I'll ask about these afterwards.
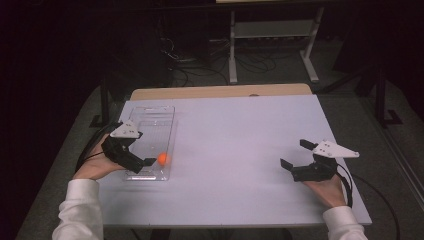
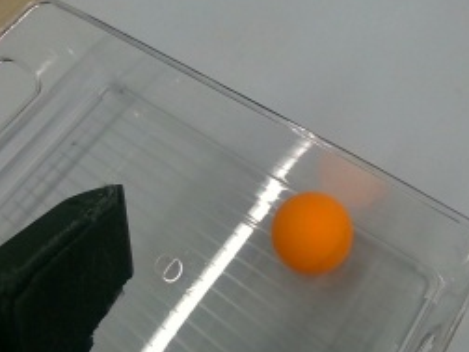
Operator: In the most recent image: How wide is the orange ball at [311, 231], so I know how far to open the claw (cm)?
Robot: 3.9
